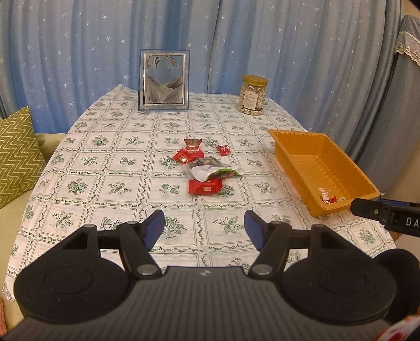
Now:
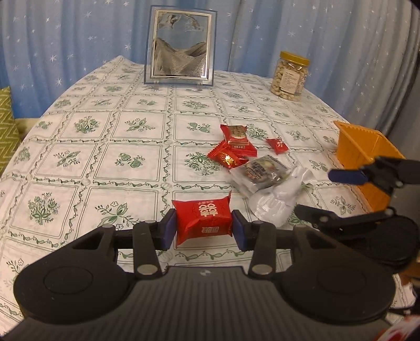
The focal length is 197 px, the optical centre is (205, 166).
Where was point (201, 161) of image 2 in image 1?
[169, 161]
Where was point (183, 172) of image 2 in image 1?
[157, 167]
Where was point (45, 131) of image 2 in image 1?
[72, 144]
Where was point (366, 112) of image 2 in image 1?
[344, 117]
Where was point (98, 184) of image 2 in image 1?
[109, 173]
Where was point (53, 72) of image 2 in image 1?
[66, 96]
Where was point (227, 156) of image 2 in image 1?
[183, 158]
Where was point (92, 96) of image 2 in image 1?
[102, 119]
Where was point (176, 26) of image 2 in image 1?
[159, 65]
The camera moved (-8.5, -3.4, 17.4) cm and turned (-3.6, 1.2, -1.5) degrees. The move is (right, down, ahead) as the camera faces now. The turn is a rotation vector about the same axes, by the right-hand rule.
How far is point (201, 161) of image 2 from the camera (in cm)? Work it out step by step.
Match in image 1: (169, 161)
Lens distortion: small
With the camera's turn undone = (169, 161) rotated by (3.6, -1.2, 1.5) degrees = (165, 148)
Shift in x = 165 - 201 = -36 px
Pixels from centre = 165 - 205 = -40 px
Depth = (focal length * move right - pixels from centre * move ahead) / shift = (197 * (-8.5) - (-40) * 17.4) / (-36) = (-1674.5 - (-696)) / (-36) = -978.5 / (-36) = 27.2 cm
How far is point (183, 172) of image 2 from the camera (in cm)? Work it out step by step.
Match in image 1: (157, 167)
Lens distortion: small
With the camera's turn undone = (157, 167) rotated by (3.6, -1.2, 1.5) degrees = (153, 153)
Shift in x = 153 - 183 = -30 px
Pixels from centre = 153 - 205 = -52 px
Depth = (focal length * move right - pixels from centre * move ahead) / shift = (197 * (-8.5) - (-52) * 17.4) / (-30) = (-1674.5 - (-904.8)) / (-30) = -769.7 / (-30) = 25.7 cm
